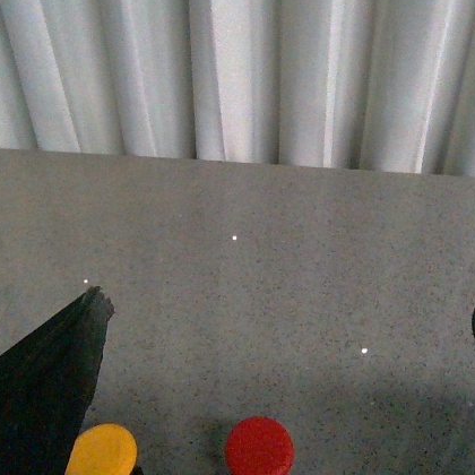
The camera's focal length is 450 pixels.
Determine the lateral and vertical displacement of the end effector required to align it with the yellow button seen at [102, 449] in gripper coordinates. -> The sideways and vertical offset from the gripper's axis to the yellow button seen at [102, 449] is 8.7 centimeters to the left and 16.6 centimeters down.
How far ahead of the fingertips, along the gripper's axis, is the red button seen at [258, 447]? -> The red button seen at [258, 447] is 6.9 centimeters ahead.
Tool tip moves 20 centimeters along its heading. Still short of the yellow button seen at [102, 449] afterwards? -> nope
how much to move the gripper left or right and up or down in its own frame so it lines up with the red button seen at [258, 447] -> The in-plane displacement from the gripper axis to the red button seen at [258, 447] amounts to 0.2 centimeters to the left and 16.4 centimeters down.
